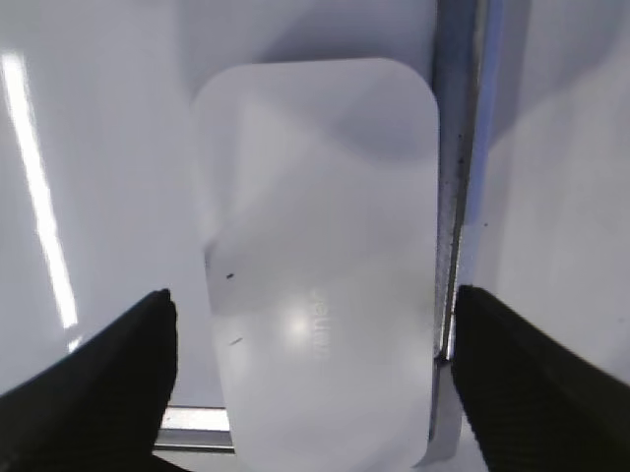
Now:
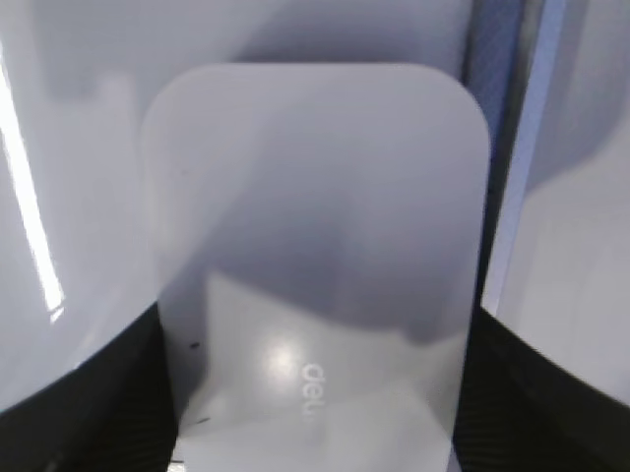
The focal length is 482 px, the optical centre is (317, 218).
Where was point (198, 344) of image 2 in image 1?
moved
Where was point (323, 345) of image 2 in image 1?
[336, 296]
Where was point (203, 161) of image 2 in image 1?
[247, 152]
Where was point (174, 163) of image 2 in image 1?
[226, 154]
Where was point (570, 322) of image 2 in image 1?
[547, 297]
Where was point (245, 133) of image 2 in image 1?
[278, 131]
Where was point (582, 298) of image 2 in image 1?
[556, 276]
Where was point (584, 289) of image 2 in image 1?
[557, 268]
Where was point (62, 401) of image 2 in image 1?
on the gripper
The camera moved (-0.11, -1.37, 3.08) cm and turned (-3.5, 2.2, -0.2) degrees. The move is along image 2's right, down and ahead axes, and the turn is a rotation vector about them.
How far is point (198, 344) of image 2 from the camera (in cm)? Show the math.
In image 1: it moved, so can't triangulate
Estimated depth ~ 10.2 cm
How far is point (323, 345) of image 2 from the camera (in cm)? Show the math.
In image 1: (336, 296)
Lens distortion: small
Without the rotation = (336, 296) rotated by (3.5, -2.2, 0.2) degrees = (317, 266)
Disparity in y = 266 - 345 = -79 px
Pixels from centre = 266 - 218 = 48 px
Depth = (focal length * move down - pixels from centre * move ahead) / disparity = (482 * (-1.37) - 48 * 3.08) / (-79) = (-660.34 - 147.84) / (-79) = -808.18 / (-79) = 10.2 cm
